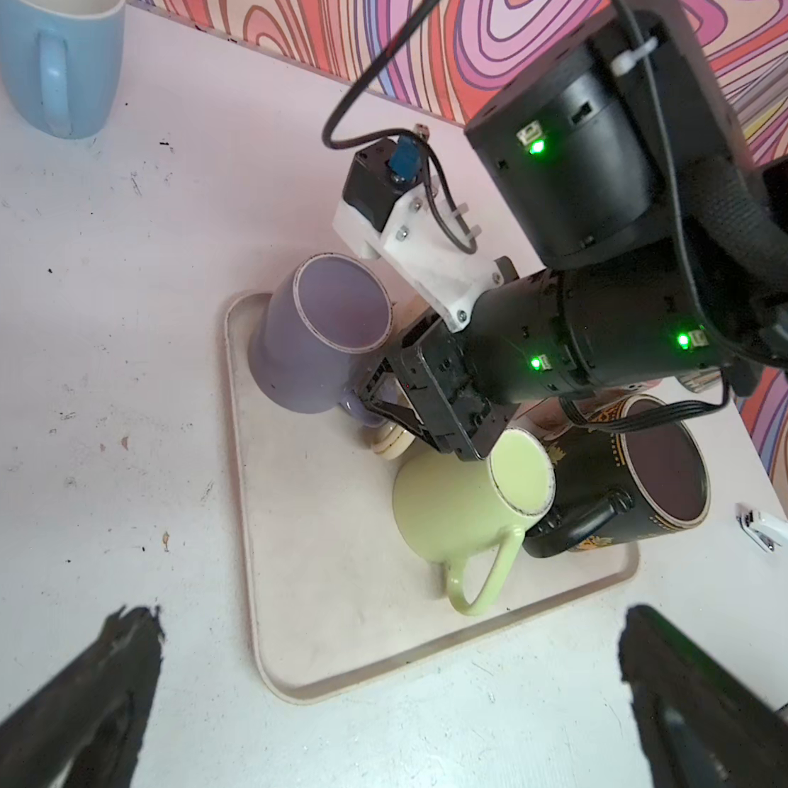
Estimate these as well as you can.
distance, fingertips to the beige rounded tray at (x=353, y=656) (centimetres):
25
